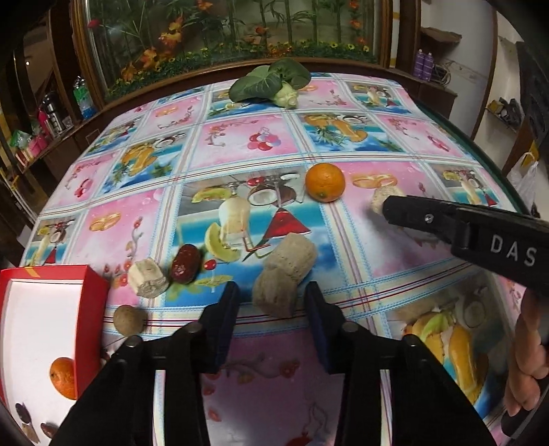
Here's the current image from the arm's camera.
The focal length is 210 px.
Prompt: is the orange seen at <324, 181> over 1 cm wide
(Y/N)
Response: Y

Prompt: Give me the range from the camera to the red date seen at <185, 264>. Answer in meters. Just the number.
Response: 0.128

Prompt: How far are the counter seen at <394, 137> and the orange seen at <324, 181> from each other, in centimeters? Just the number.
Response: 19.6

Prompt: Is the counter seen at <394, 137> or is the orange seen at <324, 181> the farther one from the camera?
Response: counter

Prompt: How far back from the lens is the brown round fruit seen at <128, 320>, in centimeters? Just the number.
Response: 10.2

